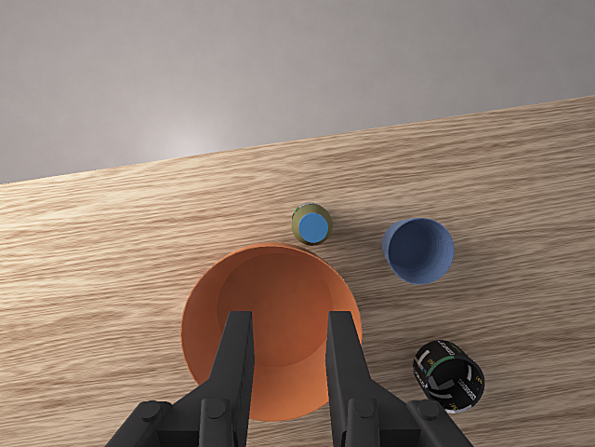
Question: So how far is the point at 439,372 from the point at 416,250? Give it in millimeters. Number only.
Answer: 167

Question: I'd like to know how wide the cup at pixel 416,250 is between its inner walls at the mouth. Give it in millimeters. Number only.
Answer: 74

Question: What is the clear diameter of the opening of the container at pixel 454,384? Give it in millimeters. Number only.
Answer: 65

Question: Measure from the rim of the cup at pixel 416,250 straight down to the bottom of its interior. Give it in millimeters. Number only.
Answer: 57

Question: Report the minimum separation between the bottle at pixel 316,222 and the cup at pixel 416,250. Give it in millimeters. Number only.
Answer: 67

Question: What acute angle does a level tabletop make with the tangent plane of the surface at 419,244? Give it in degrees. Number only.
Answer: 0

